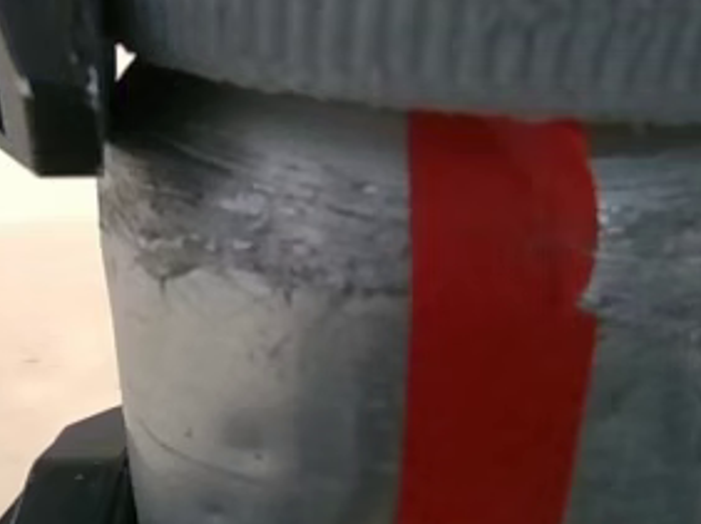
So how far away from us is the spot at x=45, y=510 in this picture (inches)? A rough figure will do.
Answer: 3 in.
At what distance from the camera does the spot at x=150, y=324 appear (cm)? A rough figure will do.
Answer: 6 cm.
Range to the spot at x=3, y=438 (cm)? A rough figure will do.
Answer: 23 cm.
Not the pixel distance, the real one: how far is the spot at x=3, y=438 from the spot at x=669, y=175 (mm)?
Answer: 210 mm.
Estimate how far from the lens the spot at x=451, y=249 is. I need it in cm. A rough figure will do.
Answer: 5 cm.
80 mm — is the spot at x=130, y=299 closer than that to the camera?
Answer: Yes.
